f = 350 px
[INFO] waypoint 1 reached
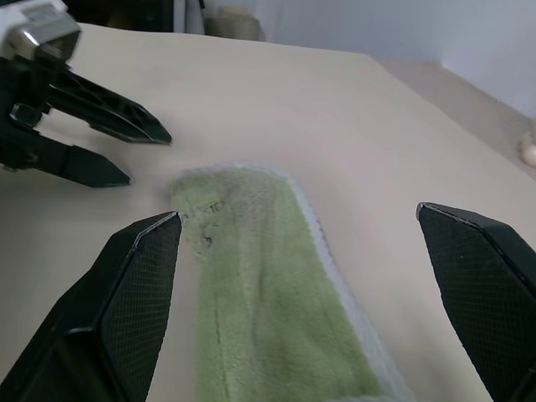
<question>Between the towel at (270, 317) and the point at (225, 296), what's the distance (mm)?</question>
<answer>28 millimetres</answer>
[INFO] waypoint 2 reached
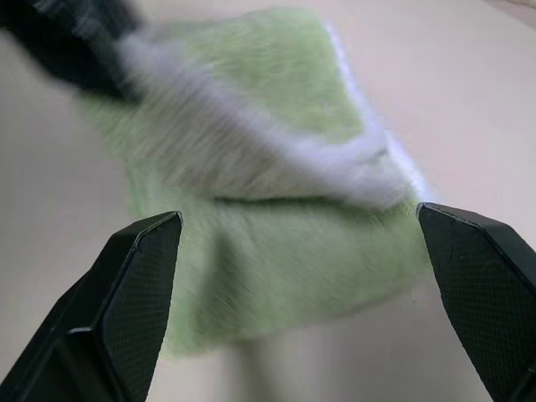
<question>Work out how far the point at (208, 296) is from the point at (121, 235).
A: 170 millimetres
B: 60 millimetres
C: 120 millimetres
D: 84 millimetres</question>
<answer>B: 60 millimetres</answer>
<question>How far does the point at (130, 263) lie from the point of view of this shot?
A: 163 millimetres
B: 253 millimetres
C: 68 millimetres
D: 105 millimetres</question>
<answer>C: 68 millimetres</answer>
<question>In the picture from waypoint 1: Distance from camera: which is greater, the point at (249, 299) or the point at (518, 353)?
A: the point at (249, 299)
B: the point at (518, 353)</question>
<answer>A: the point at (249, 299)</answer>
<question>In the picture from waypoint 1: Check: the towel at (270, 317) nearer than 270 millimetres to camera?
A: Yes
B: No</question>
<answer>A: Yes</answer>
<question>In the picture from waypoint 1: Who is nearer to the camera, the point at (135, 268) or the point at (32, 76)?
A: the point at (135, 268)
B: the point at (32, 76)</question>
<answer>A: the point at (135, 268)</answer>
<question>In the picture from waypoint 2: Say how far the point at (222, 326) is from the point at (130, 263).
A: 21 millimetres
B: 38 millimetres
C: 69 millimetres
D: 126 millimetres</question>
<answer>C: 69 millimetres</answer>
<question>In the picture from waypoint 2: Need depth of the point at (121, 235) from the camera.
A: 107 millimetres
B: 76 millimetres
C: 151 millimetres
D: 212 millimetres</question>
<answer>B: 76 millimetres</answer>
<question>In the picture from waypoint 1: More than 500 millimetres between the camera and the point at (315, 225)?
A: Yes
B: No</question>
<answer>B: No</answer>
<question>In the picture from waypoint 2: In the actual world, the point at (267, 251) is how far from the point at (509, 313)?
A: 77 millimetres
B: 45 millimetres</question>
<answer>A: 77 millimetres</answer>
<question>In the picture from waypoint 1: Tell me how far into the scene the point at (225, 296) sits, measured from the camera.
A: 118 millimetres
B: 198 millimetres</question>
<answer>B: 198 millimetres</answer>
